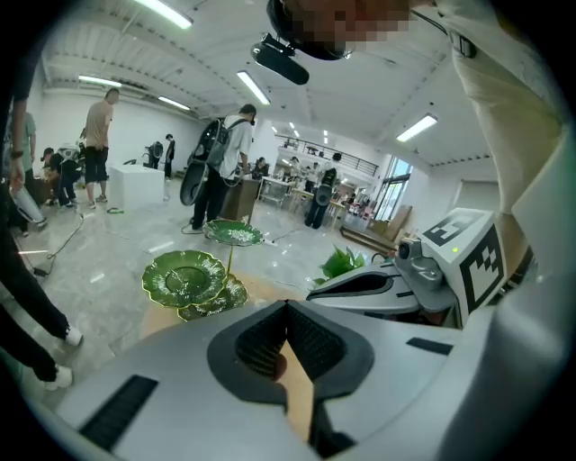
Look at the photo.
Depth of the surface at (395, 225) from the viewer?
Estimated at 362.6 centimetres.
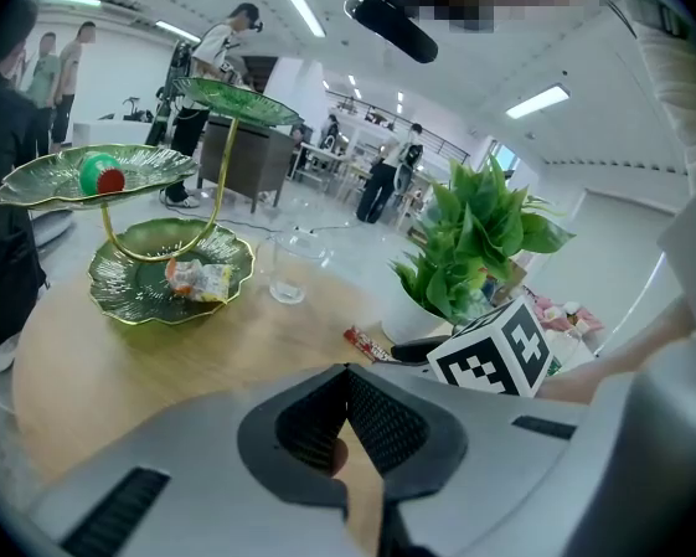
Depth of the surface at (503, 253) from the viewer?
Estimated at 15.6 centimetres.
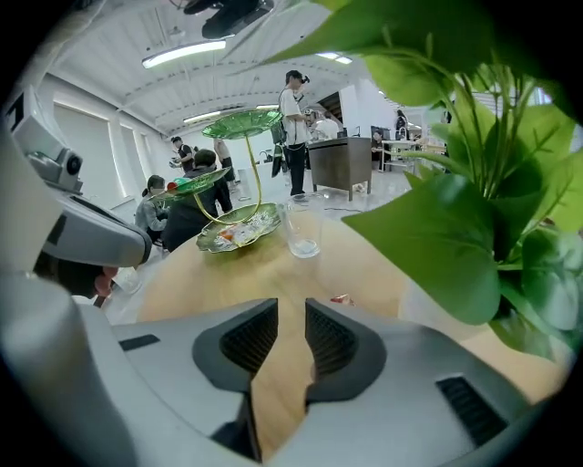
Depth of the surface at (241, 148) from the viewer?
Estimated at 417.5 centimetres.
